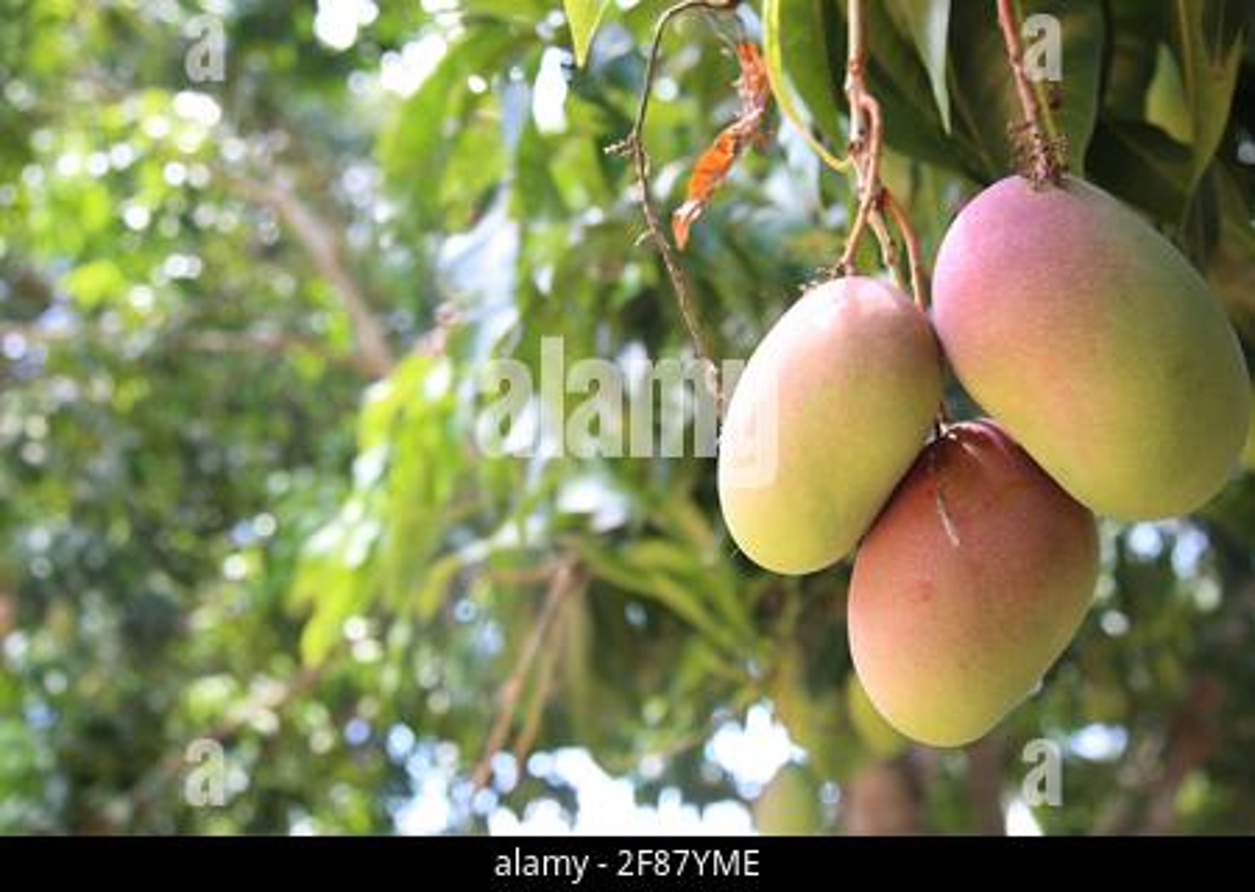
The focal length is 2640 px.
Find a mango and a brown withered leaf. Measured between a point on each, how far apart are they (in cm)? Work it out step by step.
Mango: pixel (1094, 347), depth ≈ 81.3 cm
Brown withered leaf: pixel (726, 140), depth ≈ 93.4 cm
Gap across the image ≈ 13.4 cm
Depth gap = 93.4 - 81.3 = 12.1 cm
Total distance = √(gap across the image² + depth gap²) = √(13.4² + 12.1²) = 18.1 cm
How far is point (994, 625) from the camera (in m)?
0.838
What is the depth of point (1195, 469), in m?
0.820
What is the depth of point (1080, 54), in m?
1.000
